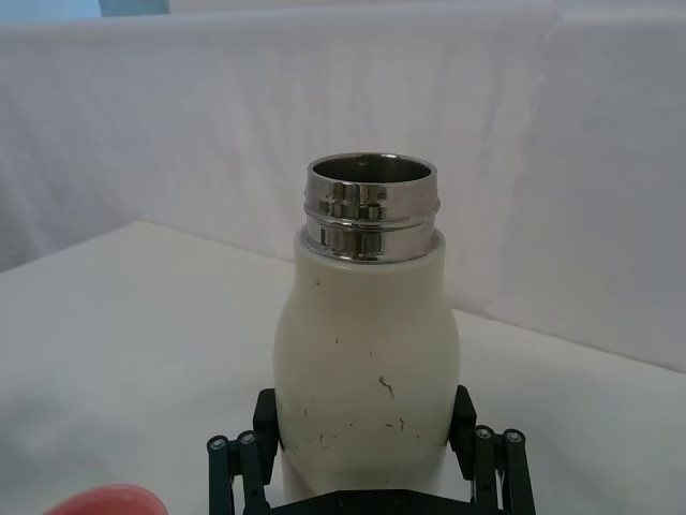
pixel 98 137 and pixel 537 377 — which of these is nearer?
pixel 537 377

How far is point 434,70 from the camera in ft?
1.238

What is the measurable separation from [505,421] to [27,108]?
898 millimetres

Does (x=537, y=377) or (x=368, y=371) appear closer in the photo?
(x=368, y=371)

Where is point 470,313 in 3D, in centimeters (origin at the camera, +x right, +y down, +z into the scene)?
(13.7, 5.5, 46.7)

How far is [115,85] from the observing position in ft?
1.968

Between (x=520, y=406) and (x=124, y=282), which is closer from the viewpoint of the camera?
(x=520, y=406)

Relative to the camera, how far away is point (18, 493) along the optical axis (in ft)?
0.933

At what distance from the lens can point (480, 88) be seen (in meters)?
0.364

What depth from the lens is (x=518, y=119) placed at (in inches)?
14.15

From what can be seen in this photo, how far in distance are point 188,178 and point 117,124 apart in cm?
15.0

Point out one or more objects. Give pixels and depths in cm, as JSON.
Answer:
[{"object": "cream-white thermos", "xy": [367, 366], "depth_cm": 12.6}]

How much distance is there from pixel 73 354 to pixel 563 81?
510mm

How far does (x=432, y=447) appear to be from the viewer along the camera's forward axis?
144 mm

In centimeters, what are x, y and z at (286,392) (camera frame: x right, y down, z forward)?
(-2.0, 4.3, 14.1)

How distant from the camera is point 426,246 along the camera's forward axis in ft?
0.406

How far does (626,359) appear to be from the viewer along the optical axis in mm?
398

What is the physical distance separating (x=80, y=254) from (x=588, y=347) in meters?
0.677
